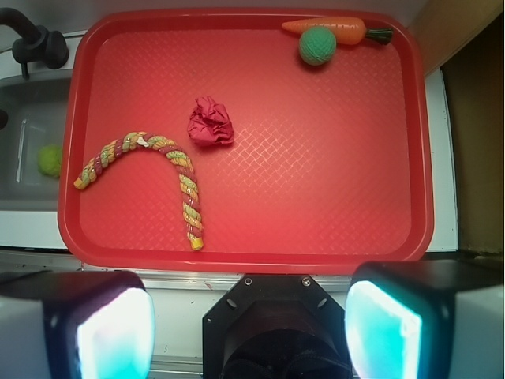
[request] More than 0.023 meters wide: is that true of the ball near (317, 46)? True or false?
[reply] True
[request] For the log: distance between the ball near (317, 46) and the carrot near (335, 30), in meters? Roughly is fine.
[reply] 0.03 meters
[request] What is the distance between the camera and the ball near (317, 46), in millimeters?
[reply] 283 millimeters
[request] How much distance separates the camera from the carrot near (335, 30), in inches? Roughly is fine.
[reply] 11 inches
